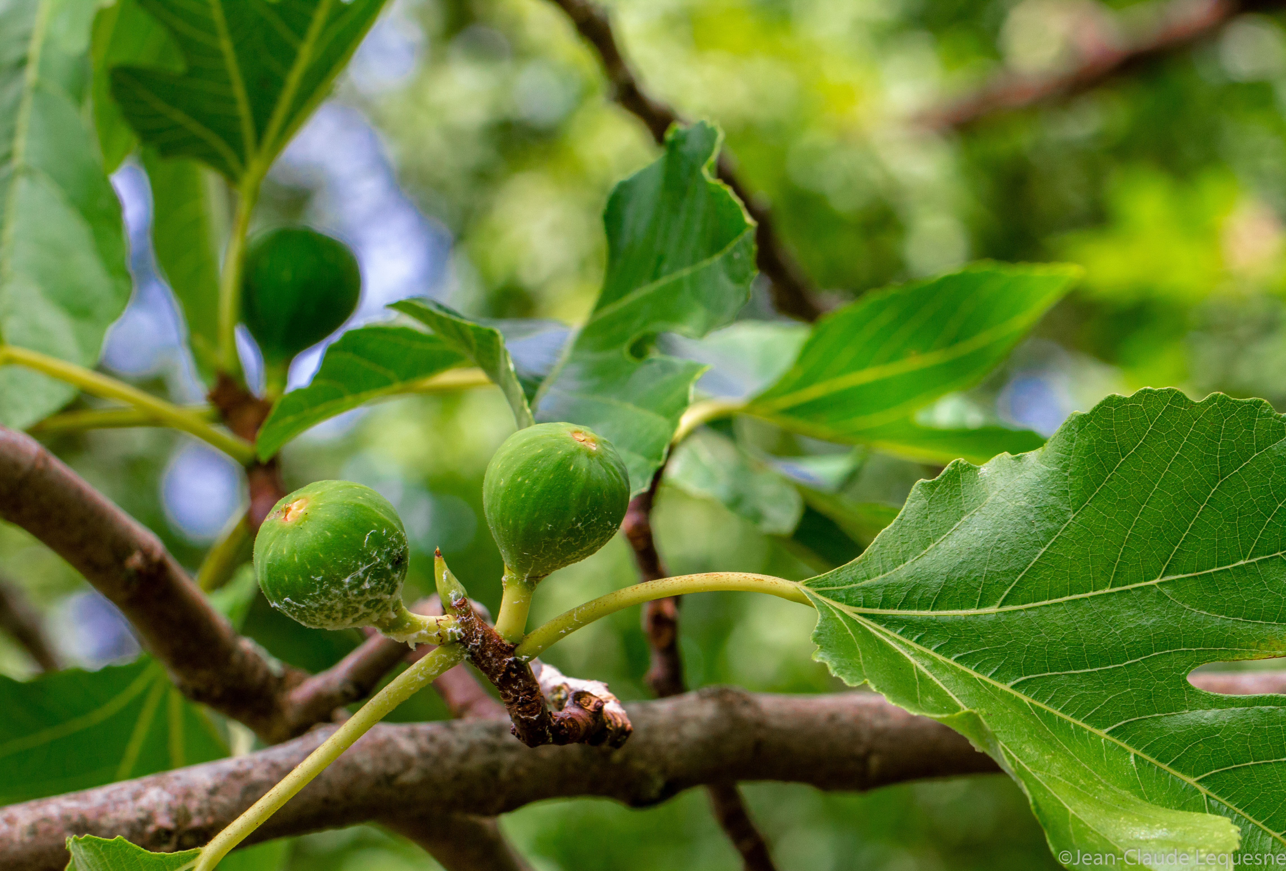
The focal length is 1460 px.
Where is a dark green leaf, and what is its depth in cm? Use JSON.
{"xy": [655, 299], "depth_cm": 37.3}
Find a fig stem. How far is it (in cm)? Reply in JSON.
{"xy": [648, 595], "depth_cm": 28.8}
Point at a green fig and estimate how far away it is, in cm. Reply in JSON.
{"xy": [553, 497], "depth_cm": 27.5}
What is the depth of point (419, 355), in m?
0.367
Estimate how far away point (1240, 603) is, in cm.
28.4
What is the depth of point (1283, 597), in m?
0.283
